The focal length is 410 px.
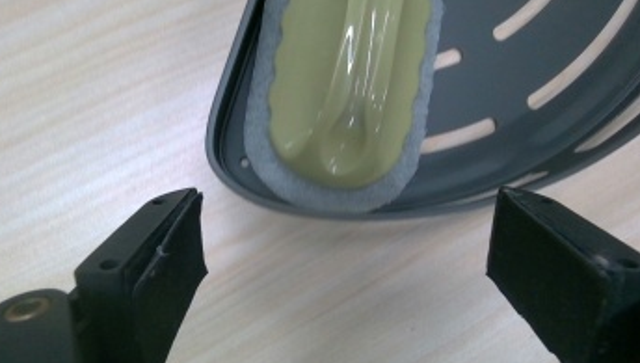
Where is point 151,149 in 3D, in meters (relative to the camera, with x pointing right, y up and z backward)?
(-0.079, 0.015, -0.187)

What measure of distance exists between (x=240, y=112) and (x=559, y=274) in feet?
0.49

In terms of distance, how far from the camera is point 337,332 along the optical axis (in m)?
0.20

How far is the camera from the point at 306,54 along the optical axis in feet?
0.54

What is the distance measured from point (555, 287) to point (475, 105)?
0.15 meters

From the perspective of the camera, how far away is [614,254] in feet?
0.23

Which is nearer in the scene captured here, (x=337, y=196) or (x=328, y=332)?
(x=337, y=196)

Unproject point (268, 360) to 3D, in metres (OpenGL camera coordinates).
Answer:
(-0.025, -0.086, -0.193)

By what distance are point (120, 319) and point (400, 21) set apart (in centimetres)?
15.2

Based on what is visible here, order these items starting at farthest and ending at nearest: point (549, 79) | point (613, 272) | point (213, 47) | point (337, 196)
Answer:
point (549, 79) → point (213, 47) → point (337, 196) → point (613, 272)

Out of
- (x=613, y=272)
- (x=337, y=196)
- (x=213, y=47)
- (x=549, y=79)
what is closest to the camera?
(x=613, y=272)

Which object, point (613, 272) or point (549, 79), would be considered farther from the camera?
point (549, 79)

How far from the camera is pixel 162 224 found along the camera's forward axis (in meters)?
0.08

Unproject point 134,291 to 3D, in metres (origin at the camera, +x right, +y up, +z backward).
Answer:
(-0.031, -0.018, -0.066)

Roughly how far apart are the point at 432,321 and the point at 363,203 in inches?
3.11

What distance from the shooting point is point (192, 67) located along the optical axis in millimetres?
192

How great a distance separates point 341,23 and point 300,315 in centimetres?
13.4

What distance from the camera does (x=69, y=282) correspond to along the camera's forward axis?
17.9 centimetres

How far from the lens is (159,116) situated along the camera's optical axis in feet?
0.62

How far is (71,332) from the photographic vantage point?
0.187 ft

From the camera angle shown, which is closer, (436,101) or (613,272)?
(613,272)

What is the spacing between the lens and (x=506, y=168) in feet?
0.69

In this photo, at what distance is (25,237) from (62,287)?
0.03 metres
